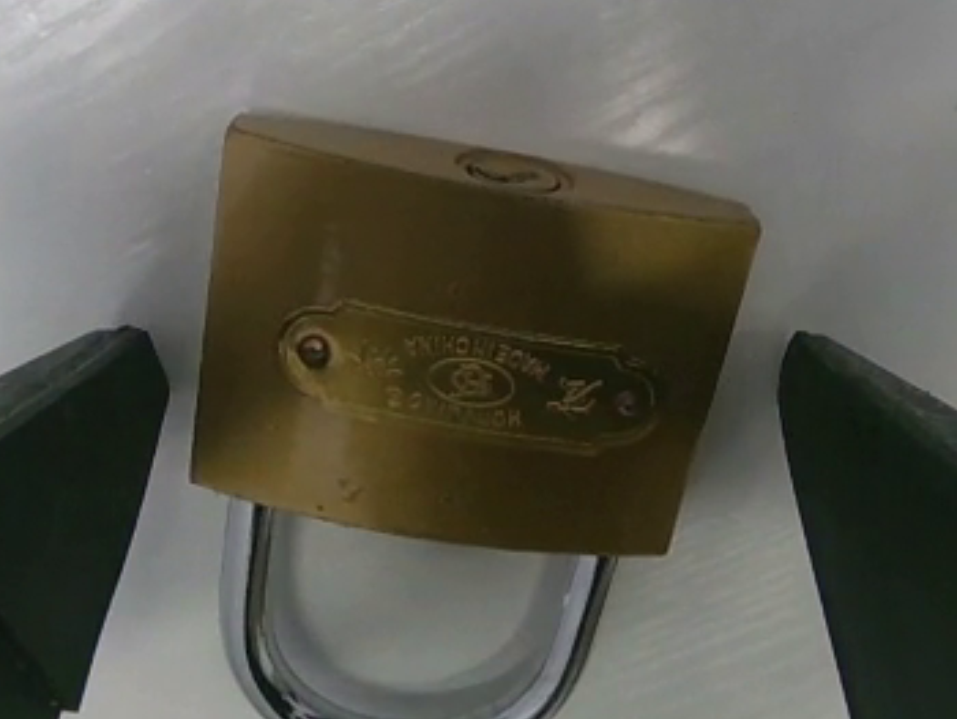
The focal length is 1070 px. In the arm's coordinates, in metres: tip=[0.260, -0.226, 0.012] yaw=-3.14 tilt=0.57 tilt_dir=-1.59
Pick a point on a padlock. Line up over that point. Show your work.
Padlock: at (466, 343)
Where the gripper would land: (465, 348)
Offset right in the picture ≈ 0.000 m
Offset up in the picture ≈ 0.007 m
Picture right, in the arm's axes = (cos(yaw), sin(yaw)) = (cos(-3.14), sin(-3.14)) = (-1.000, -0.002)
Picture up, in the arm's axes = (-sin(yaw), cos(yaw)) = (0.002, -1.000)
Move = offset right × picture right + offset up × picture up = 0.000 × (-1.000, -0.002) + 0.007 × (0.002, -1.000) = (0.000, -0.007) m
New position = tip + move = (0.260, -0.226) + (0.000, -0.007) = (0.260, -0.233) m
Distance to move = √(0.000² + (-0.007)²) = 0.007 m
Lined up to begin with (within 0.02 m)? 0.007 < 0.02, so yes
